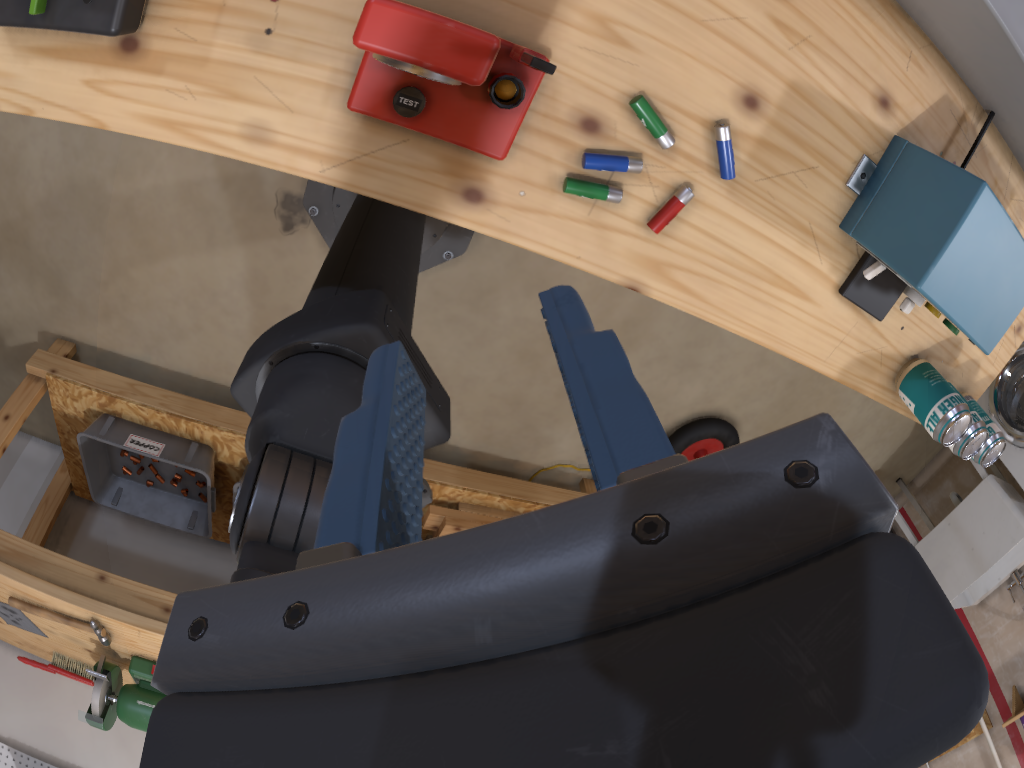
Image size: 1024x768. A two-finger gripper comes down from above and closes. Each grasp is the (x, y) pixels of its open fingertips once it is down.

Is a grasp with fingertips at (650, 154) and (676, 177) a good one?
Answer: No

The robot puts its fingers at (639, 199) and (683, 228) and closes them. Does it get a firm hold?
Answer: Yes

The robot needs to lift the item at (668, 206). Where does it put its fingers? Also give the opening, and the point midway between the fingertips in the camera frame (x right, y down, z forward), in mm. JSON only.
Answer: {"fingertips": [[656, 194], [681, 218]], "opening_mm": 35, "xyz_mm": [138, -155, 433]}

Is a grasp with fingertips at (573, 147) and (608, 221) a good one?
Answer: No

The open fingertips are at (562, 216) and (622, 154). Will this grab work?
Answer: No

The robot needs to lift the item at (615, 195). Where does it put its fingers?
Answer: [[555, 184], [625, 192]]

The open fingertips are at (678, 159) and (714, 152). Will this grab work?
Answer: No

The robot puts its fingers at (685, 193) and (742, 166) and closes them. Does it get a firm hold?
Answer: No

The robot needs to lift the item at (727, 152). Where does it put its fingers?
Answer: [[704, 152], [739, 146]]

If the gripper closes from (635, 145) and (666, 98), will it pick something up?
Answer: Yes

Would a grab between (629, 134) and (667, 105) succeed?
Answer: Yes

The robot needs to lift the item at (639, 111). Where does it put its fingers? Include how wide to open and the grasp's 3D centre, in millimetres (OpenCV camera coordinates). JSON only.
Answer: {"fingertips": [[633, 134], [666, 109]], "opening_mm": 36, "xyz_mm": [112, -213, 383]}

